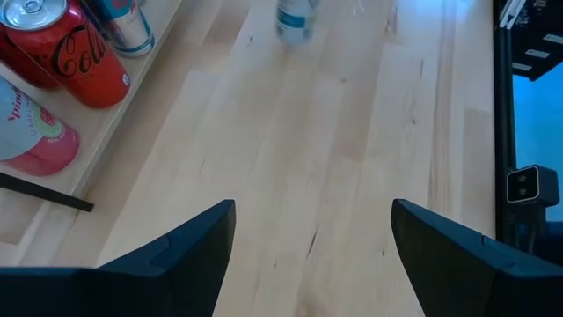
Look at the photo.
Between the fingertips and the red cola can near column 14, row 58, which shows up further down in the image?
the fingertips

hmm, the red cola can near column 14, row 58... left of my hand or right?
left

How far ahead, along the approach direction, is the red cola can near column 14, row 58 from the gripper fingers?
approximately 21.8 cm

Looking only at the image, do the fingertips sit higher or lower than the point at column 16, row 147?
lower

